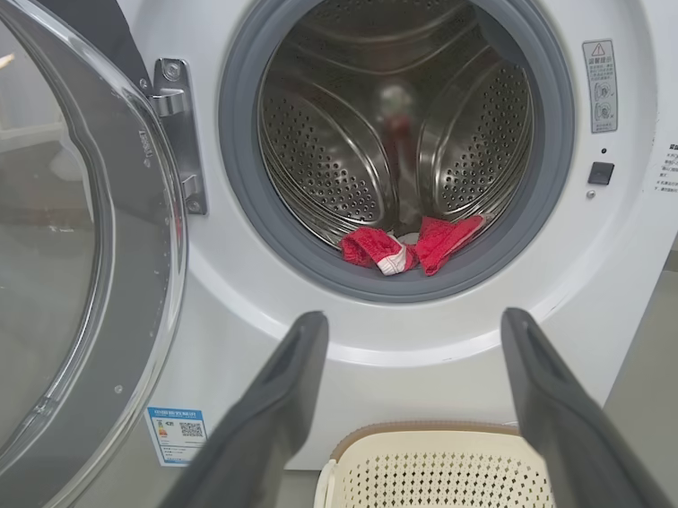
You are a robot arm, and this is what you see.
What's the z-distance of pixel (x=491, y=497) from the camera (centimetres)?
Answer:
Maybe 53.5 centimetres.
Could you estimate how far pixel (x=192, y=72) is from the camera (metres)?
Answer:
Estimated at 0.397 metres.
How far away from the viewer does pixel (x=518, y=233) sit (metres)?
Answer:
It's about 0.428 metres away.
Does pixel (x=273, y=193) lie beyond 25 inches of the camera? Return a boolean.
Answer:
False
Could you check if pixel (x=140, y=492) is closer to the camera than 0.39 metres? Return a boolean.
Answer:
False
